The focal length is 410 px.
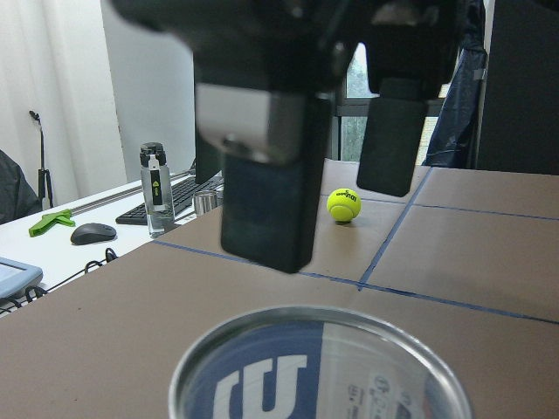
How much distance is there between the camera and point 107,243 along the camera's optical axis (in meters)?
1.009

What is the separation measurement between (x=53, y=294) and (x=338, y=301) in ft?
1.326

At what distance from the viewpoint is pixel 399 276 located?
23.60 inches

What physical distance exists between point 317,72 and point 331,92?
0.033ft

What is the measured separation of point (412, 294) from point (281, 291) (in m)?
0.179

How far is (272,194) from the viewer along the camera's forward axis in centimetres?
14.1

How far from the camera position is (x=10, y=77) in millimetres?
2293

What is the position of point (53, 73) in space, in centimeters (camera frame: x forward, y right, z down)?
(225.4, -125.9, -77.0)

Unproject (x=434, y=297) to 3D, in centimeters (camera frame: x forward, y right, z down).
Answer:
(54.2, 20.6, 11.4)

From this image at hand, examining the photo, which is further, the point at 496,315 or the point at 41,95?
the point at 41,95

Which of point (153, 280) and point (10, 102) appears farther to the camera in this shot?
point (10, 102)

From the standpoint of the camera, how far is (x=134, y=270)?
646 millimetres

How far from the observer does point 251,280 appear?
0.603 metres

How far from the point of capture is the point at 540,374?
1.304ft

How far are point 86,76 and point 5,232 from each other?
1374 mm

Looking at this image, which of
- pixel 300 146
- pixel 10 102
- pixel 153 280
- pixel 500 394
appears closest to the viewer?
pixel 300 146

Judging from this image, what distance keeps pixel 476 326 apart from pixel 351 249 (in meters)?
0.255

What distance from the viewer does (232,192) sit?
0.493 ft

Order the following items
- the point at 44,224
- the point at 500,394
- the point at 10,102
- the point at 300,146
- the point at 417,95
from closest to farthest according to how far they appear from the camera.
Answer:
the point at 300,146 < the point at 417,95 < the point at 500,394 < the point at 44,224 < the point at 10,102

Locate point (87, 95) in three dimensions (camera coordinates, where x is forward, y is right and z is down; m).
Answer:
(2.220, -1.051, -0.637)

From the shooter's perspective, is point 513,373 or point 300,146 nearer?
point 300,146

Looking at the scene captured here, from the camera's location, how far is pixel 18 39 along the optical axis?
2191mm

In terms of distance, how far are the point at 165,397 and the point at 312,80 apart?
0.362 m
